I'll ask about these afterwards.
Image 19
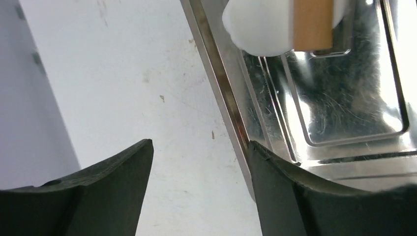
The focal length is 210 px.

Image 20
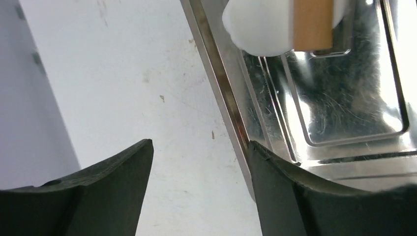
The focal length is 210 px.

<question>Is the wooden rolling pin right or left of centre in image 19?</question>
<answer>right</answer>
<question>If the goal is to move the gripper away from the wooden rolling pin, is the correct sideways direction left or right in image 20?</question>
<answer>left</answer>
